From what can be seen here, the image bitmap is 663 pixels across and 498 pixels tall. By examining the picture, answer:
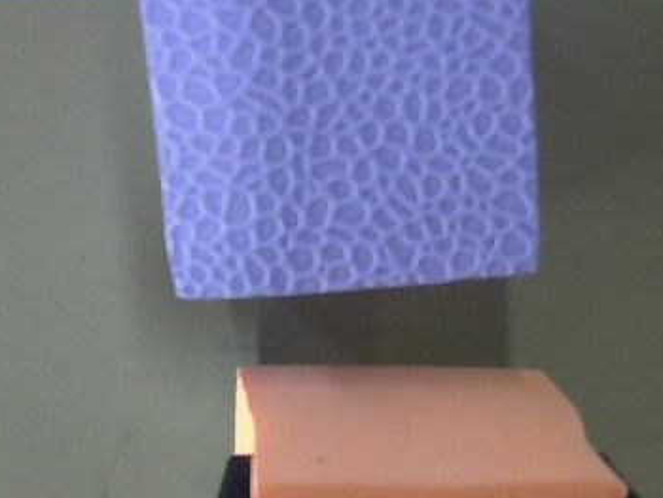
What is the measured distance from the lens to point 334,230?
13.8 centimetres

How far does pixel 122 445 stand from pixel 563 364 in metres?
0.11

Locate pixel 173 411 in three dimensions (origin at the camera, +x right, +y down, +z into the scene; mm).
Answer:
(-37, 38, 207)

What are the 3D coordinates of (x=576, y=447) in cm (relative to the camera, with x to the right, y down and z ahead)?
(4.0, 3.3, 14.3)

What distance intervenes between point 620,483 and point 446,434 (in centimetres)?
2.9

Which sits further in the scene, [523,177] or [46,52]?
[46,52]

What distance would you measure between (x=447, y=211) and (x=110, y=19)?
0.320 feet

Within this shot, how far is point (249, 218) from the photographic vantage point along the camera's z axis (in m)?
0.14

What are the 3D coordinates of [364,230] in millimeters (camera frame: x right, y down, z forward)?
(5, -3, 138)

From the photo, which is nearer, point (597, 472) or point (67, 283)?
point (597, 472)

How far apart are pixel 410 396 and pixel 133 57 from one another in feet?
0.31

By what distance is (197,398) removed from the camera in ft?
0.68

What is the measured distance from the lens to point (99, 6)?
0.20 meters

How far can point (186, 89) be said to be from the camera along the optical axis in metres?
0.14

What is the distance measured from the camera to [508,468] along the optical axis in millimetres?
136

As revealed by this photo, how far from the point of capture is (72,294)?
204 millimetres

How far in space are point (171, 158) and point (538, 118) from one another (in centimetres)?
9.5

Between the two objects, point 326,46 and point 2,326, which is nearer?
point 326,46

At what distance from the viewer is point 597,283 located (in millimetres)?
203

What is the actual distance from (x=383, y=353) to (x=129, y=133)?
76 mm

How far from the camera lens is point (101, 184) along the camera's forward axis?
0.20 m
